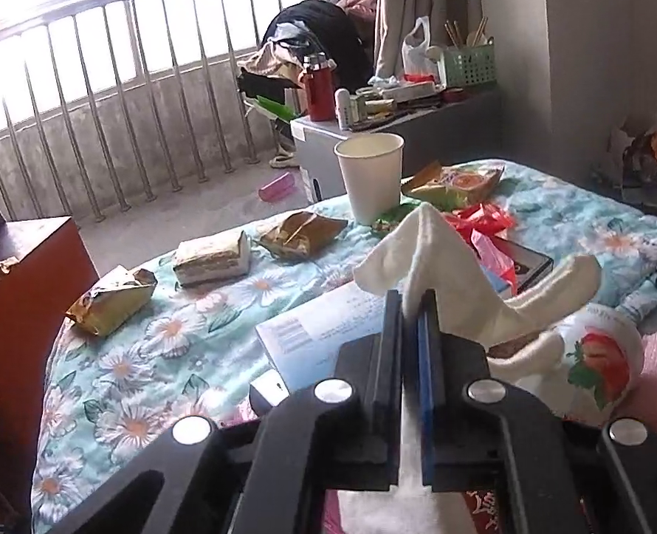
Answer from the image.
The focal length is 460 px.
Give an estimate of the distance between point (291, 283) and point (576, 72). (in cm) approx 133 cm
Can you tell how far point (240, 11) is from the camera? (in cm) It's about 198 cm away.
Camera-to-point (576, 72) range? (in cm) Depth: 121 cm.
